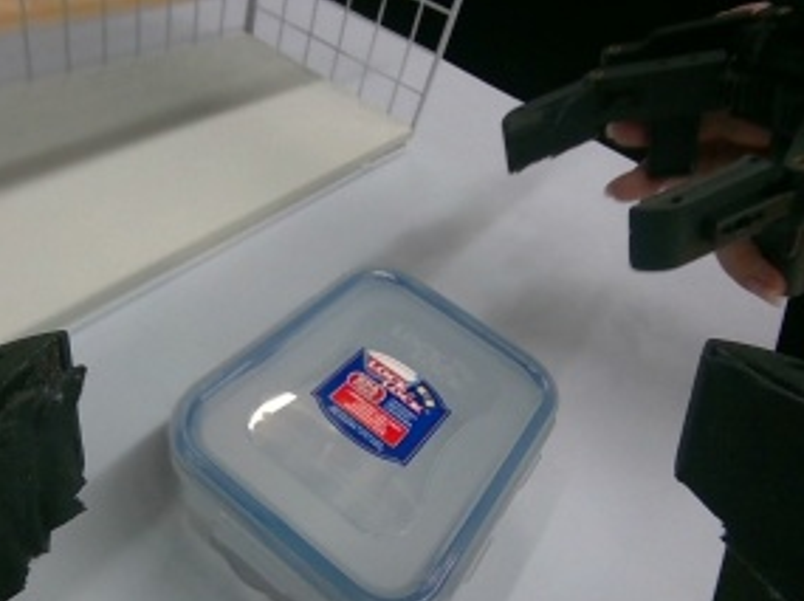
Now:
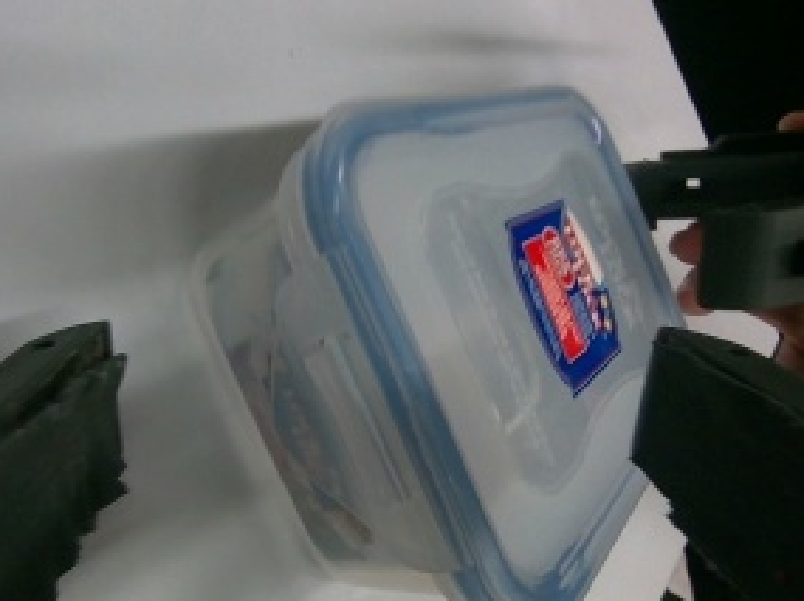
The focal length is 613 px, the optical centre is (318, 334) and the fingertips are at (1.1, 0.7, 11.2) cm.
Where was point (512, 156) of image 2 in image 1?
[311, 349]
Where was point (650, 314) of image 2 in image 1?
[485, 370]
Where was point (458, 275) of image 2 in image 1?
[281, 443]
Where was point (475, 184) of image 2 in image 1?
[284, 384]
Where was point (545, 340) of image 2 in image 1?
[365, 443]
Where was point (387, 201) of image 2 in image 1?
[224, 432]
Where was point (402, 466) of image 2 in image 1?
[270, 556]
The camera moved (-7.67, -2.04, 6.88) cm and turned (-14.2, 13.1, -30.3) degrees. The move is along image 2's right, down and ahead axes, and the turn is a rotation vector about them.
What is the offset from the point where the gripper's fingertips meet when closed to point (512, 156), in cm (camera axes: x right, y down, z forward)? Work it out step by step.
In image 1: (311, 349)
Lens distortion: small
With the camera's turn undone = (311, 349) rotated by (14.2, -13.1, 30.3) degrees = (206, 156)
Parallax in x = 206 - 512 = -306 px
Pixels from centre = 206 - 318 = -112 px
Depth = (focal length * move right - pixels from centre * move ahead) / parallax = (613 * (-7.67) - (-112) * 6.88) / (-306) = (-4701.71 - (-770.56)) / (-306) = -3931.15 / (-306) = 12.8 cm
Right of the camera = (x - centre x) * depth / focal length = (512 - 318) * 12.8 / 613 = 4.1 cm
Down from the camera = (y - centre y) * depth / focal length = (156 - 334) * 12.8 / 613 = -3.7 cm
From the fingertips = (right, down, depth) - fingertips = (4.1, -3.7, 12.8) - (1.1, 0.7, 11.2) = (3.0, -4.4, 1.6) cm
Would closing now pinch that exact spot? no
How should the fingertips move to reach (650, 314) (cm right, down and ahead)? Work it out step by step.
In image 1: (485, 370)
Lens distortion: small
With the camera's turn undone = (485, 370) rotated by (14.2, -13.1, 30.3) degrees = (346, 266)
Parallax in x = 346 - 650 = -304 px
Pixels from centre = 346 - 318 = 28 px
Depth = (focal length * move right - pixels from centre * move ahead) / parallax = (613 * (-7.67) - 28 * 6.88) / (-304) = (-4701.71 - 192.64) / (-304) = -4894.35 / (-304) = 16.1 cm
Right of the camera = (x - centre x) * depth / focal length = (650 - 318) * 16.1 / 613 = 8.7 cm
Down from the camera = (y - centre y) * depth / focal length = (314 - 334) * 16.1 / 613 = -0.5 cm
From the fingertips = (right, down, depth) - fingertips = (8.7, -0.5, 16.1) - (1.1, 0.7, 11.2) = (7.6, -1.2, 4.9) cm
Would closing now pinch that exact spot? no
